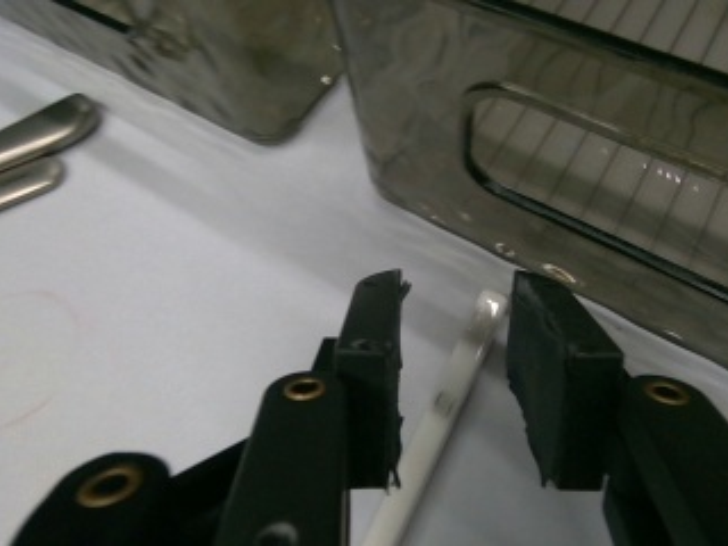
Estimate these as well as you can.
estimated depth of pixel x=117, y=269 (centimeters):
15.2
point-to-point distance pixel x=117, y=269–pixel x=285, y=449 (centimeters):
11.7
distance the white chopstick near x=449, y=410 to pixel x=515, y=226 (centimeters):
4.8
camera depth of pixel x=515, y=226 (centimeters):
11.7
